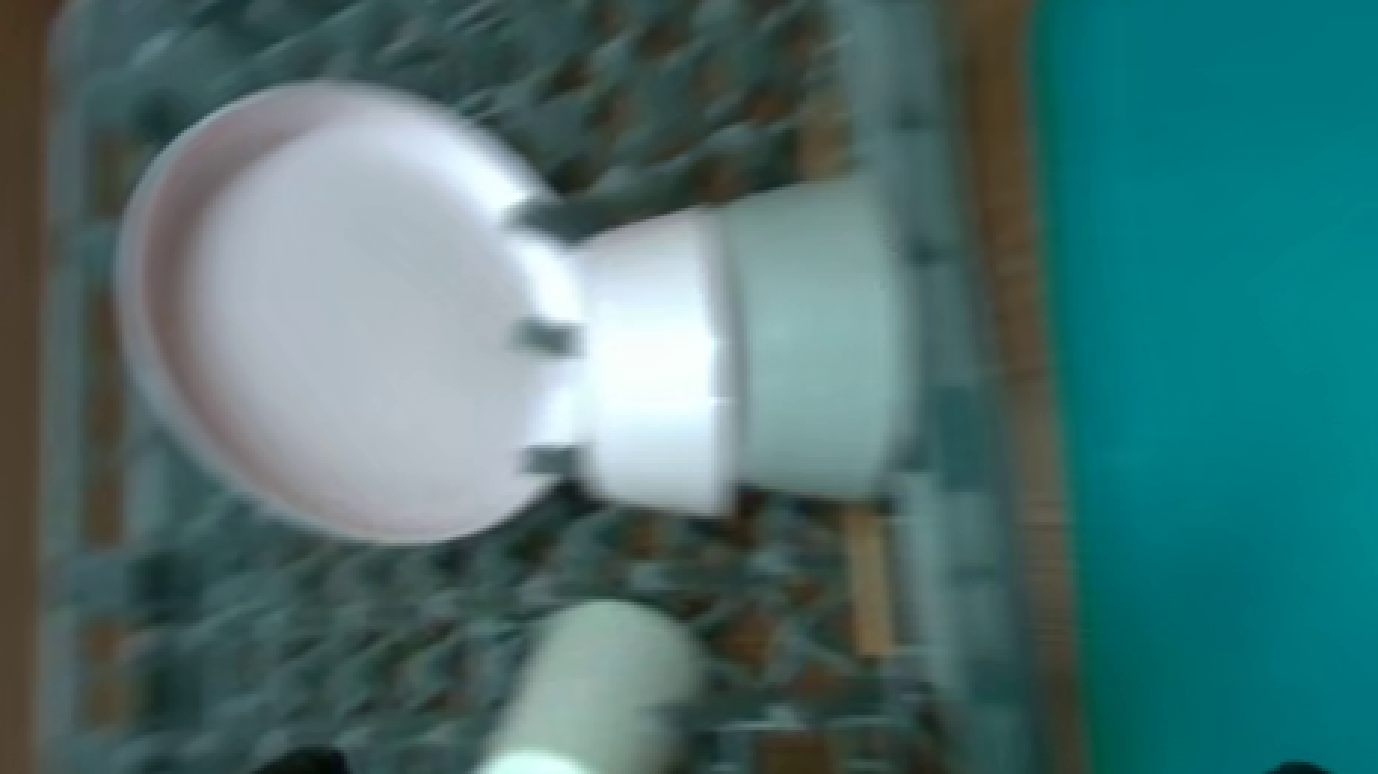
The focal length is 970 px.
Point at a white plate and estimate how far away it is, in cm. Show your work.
Location: (336, 280)
Edge pixels: (348, 84), (348, 535)
Size in pixels = 535 − 84 = 451 px
Real size ≈ 18.3 cm
Depth = focal length × real size / size in pixels = 970 × 18.3 / 451 = 39.4 cm
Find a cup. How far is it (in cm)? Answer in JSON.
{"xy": [585, 742], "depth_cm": 35.6}
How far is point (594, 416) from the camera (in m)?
0.341
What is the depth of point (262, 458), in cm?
39.5
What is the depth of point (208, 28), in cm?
53.6
